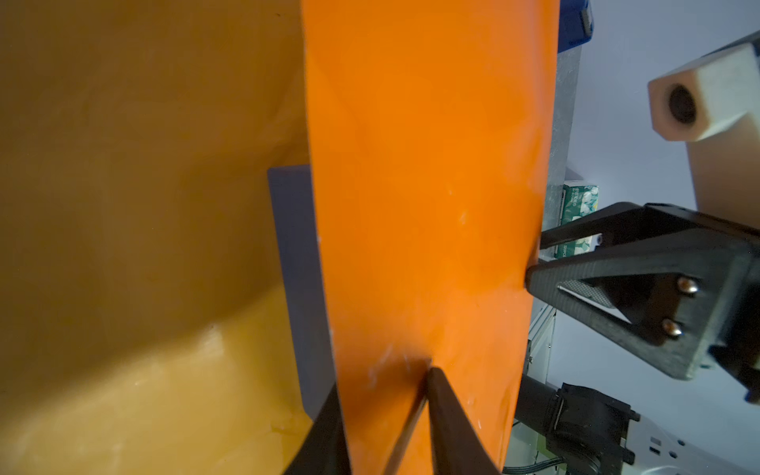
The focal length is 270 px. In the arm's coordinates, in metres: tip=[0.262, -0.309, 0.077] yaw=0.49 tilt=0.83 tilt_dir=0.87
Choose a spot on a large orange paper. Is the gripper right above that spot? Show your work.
Large orange paper: pixel (431, 78)
Going straight down, the gripper lands at: (382, 388)
Gap right in the image ≈ -0.003 m
Gap up in the image ≈ 0.089 m
Image right, in the arm's axes = (cos(yaw), sin(yaw)) = (cos(0.49), sin(0.49)) = (0.882, 0.471)
Image up, in the arm's axes = (-sin(yaw), cos(yaw)) = (-0.471, 0.882)
Move = gap right * image right + gap up * image up = -0.003 * (0.882, 0.471) + 0.089 * (-0.471, 0.882) = (-0.045, 0.077) m
New position = tip + move = (0.262, -0.309) + (-0.045, 0.077) = (0.217, -0.232) m
Distance to move = sqrt((-0.045)^2 + 0.077^2) = 0.089 m
Lined up (within 0.02 m)? 0.089 >= 0.02, so no
